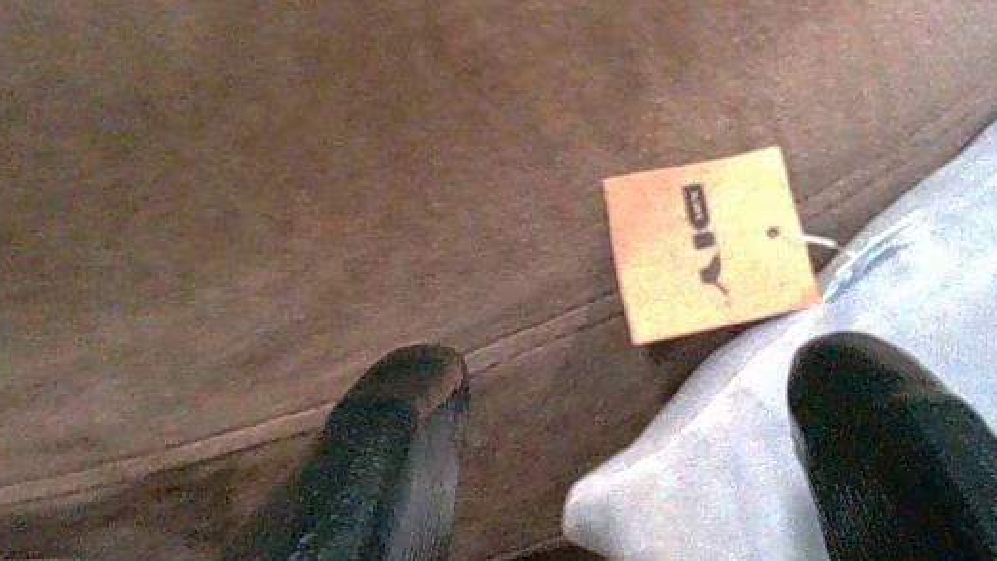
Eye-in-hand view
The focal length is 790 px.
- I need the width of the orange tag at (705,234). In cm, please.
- Close to 5 centimeters.
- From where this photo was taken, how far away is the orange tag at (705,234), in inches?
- It's roughly 7 inches from the lens.
